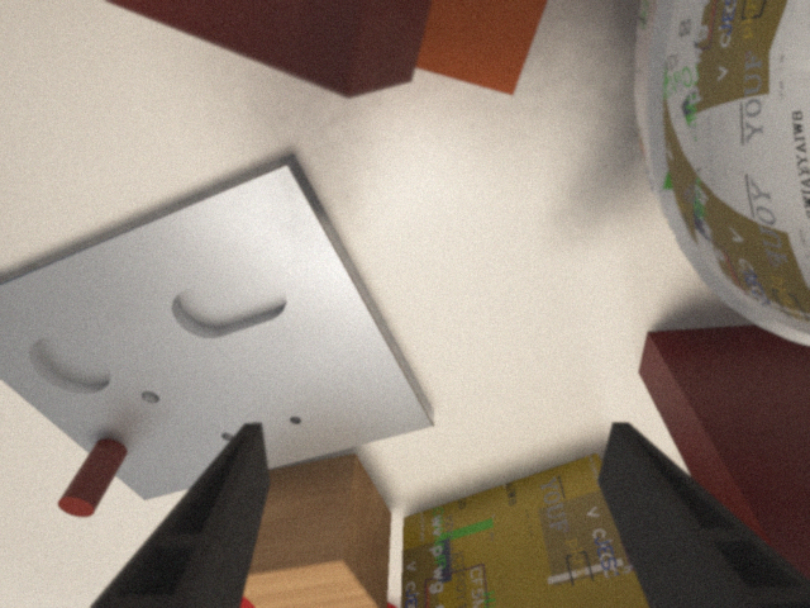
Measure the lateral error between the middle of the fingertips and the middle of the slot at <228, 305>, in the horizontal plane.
Roughly 3 in.
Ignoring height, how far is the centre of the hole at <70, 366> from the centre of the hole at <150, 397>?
Roughly 1 in.
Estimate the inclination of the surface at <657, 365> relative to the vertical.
Roughly 0°.
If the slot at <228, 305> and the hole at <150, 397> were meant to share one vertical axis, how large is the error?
Roughly 2 in.
